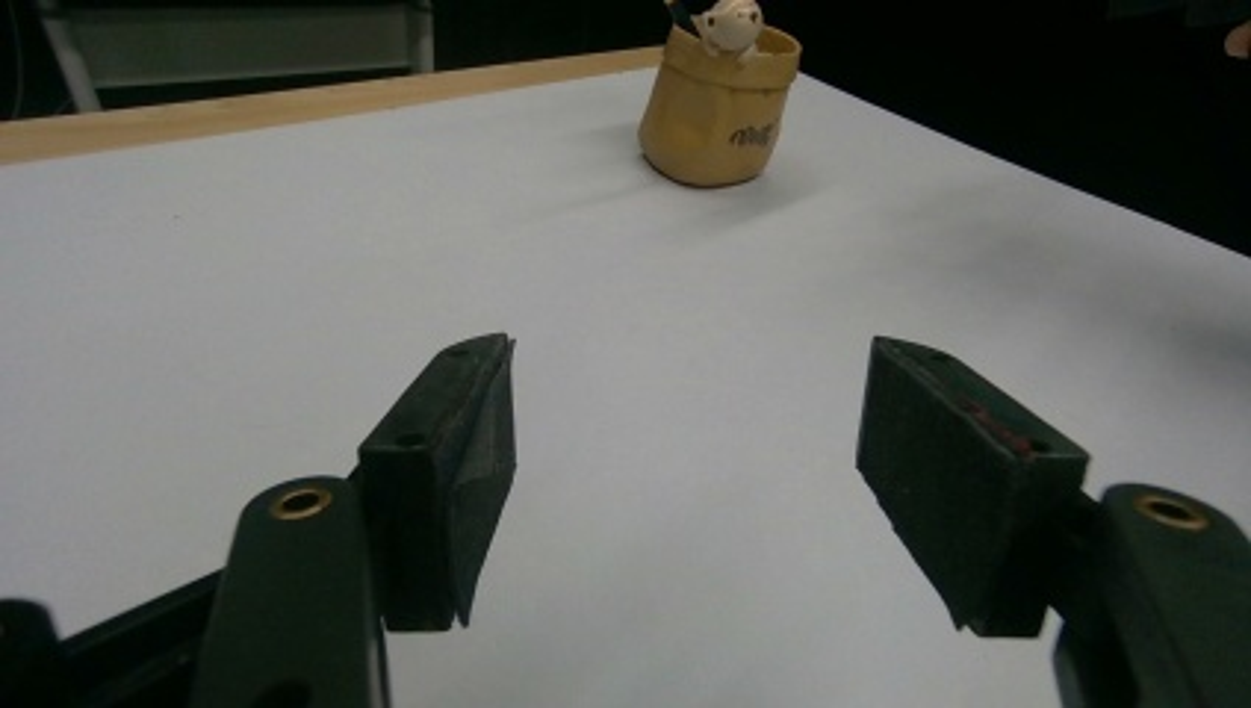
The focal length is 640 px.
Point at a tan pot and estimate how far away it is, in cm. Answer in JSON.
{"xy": [709, 128], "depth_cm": 35.4}
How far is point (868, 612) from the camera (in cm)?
18.6
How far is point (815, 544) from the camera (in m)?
0.201
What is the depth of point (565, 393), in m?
0.234
